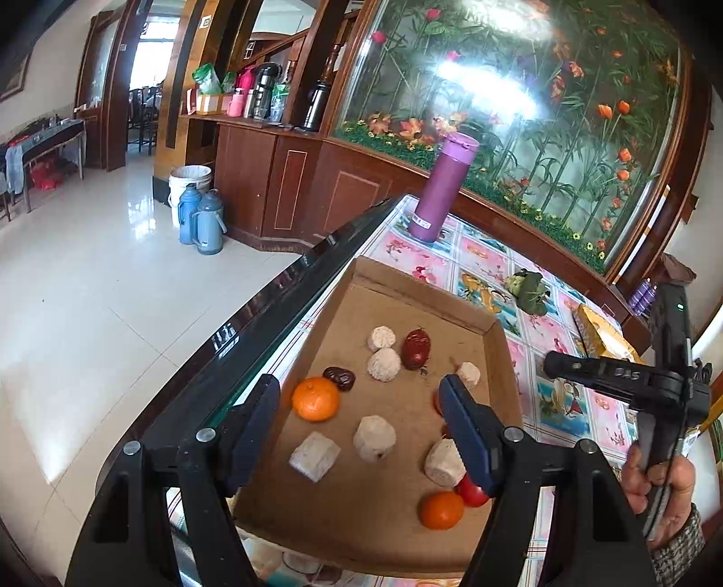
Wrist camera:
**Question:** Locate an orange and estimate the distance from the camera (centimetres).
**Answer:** (316, 398), 19.0 centimetres

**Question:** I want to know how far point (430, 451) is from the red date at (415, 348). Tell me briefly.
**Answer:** The distance of point (430, 451) from the red date at (415, 348) is about 10.2 centimetres.

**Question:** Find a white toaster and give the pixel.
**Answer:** There isn't a white toaster in this view.

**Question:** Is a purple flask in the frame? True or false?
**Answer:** True.

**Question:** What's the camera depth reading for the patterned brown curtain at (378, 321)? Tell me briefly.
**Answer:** I can't find the patterned brown curtain in this picture.

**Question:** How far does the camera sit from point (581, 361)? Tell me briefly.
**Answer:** The estimated depth of point (581, 361) from the camera is 19.1 centimetres.

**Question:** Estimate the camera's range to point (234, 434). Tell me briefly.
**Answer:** The depth of point (234, 434) is 7.2 centimetres.

